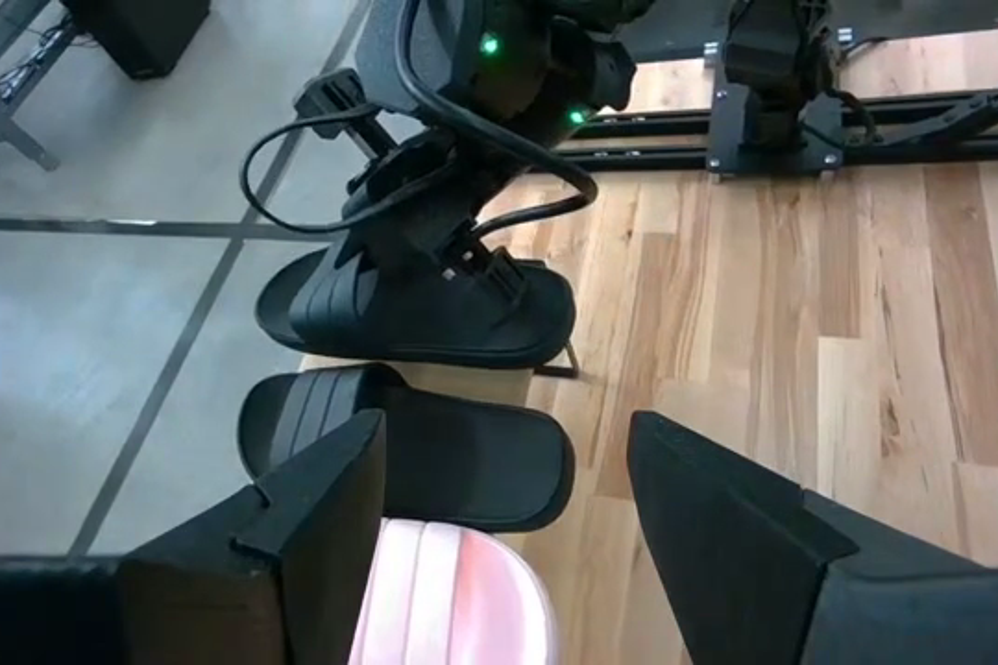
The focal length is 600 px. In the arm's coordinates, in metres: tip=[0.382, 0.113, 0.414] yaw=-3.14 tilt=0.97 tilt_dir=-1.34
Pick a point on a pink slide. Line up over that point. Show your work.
Pink slide: pixel (457, 610)
Where the gripper would land: (663, 662)
Gap right in the picture: about -0.093 m
Gap up in the picture: about 0.011 m
Picture right, in the arm's axes = (cos(yaw), sin(yaw)) = (cos(-3.14), sin(-3.14)) = (-1.000, -0.002)
Picture up, in the arm's axes = (-sin(yaw), cos(yaw)) = (0.002, -1.000)
Move = gap right * picture right + gap up * picture up = -0.093 * (-1.000, -0.002) + 0.011 * (0.002, -1.000) = (0.093, -0.011) m
Target = tip + move = (0.382, 0.113) + (0.093, -0.011) = (0.475, 0.102) m
Length of the move = sqrt(0.093^2 + (-0.011)^2) = 0.094 m
Lined up already (within 0.02 m)? 0.094 >= 0.02, so no
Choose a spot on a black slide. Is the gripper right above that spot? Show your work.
Black slide: pixel (479, 455)
Where the gripper would land: (663, 662)
Gap right in the picture: about -0.085 m
Gap up in the picture: about 0.106 m
Picture right, in the arm's axes = (cos(yaw), sin(yaw)) = (cos(-3.14), sin(-3.14)) = (-1.000, -0.002)
Picture up, in the arm's axes = (-sin(yaw), cos(yaw)) = (0.002, -1.000)
Move = gap right * picture right + gap up * picture up = -0.085 * (-1.000, -0.002) + 0.106 * (0.002, -1.000) = (0.085, -0.106) m
Target = tip + move = (0.382, 0.113) + (0.085, -0.106) = (0.467, 0.007) m
Length of the move = sqrt(0.085^2 + (-0.106)^2) = 0.136 m
Lined up (within 0.02 m)? 0.136 >= 0.02, so no
